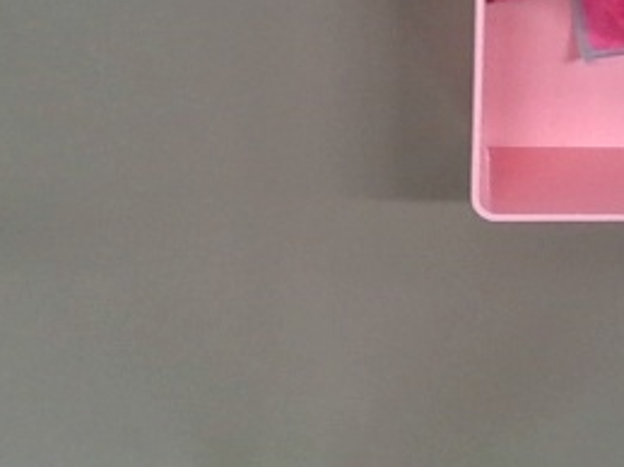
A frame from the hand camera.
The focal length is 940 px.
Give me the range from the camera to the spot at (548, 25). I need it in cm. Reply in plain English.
The depth of the spot at (548, 25) is 58.2cm.
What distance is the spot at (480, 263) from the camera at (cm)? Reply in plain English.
The spot at (480, 263) lies at roughly 65.3cm from the camera.
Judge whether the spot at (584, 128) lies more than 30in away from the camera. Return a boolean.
false
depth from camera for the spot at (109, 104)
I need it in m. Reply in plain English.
From the viewpoint of this photo, the spot at (109, 104) is 0.631m away.
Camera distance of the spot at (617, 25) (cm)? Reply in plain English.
Relative to the camera, the spot at (617, 25) sits at a depth of 56.5cm.
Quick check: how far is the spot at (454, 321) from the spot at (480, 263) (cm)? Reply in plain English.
The vector from the spot at (454, 321) to the spot at (480, 263) has a length of 5.0cm.
